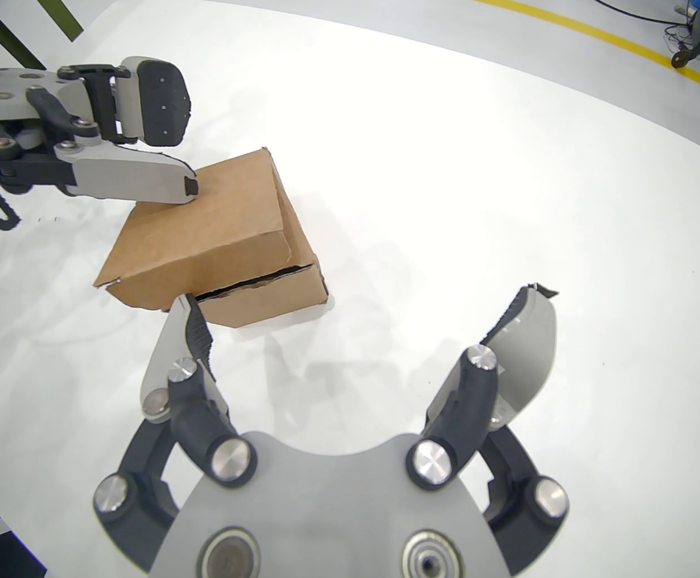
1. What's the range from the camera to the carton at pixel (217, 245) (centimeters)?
The carton at pixel (217, 245) lies at roughly 11.0 centimeters from the camera.
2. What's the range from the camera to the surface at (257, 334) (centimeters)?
The surface at (257, 334) lies at roughly 21.0 centimeters from the camera.
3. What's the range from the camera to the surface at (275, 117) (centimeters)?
The surface at (275, 117) lies at roughly 25.5 centimeters from the camera.
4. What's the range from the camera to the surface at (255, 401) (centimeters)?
The surface at (255, 401) lies at roughly 19.9 centimeters from the camera.
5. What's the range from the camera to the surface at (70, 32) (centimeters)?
The surface at (70, 32) lies at roughly 32.8 centimeters from the camera.
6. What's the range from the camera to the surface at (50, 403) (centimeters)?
The surface at (50, 403) lies at roughly 20.6 centimeters from the camera.
